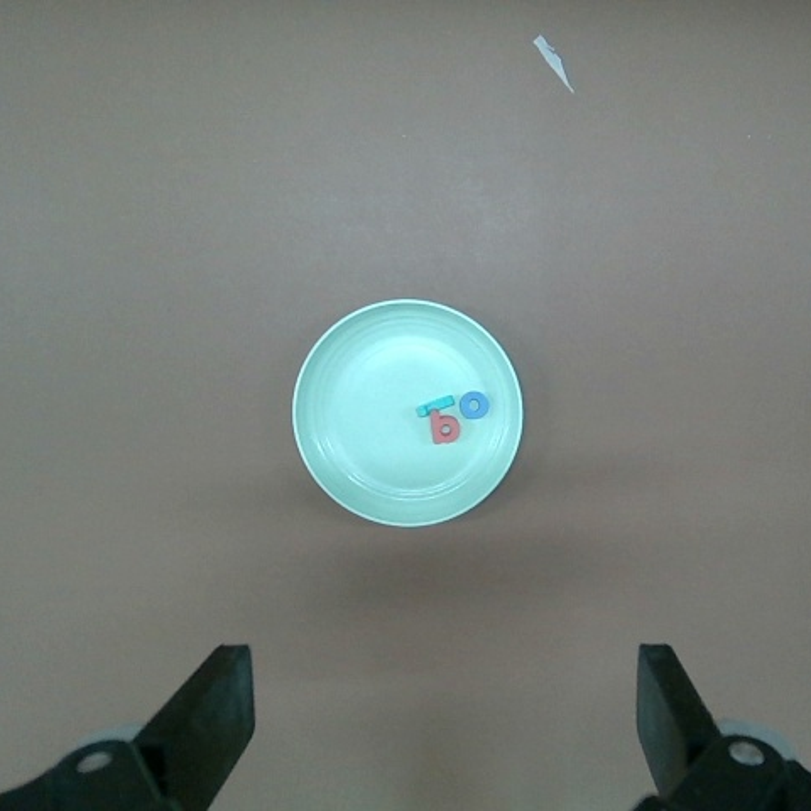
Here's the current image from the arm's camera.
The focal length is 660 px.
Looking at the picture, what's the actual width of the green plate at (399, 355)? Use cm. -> Looks like 19.6 centimetres.
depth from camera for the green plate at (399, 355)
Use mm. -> It's 576 millimetres away.
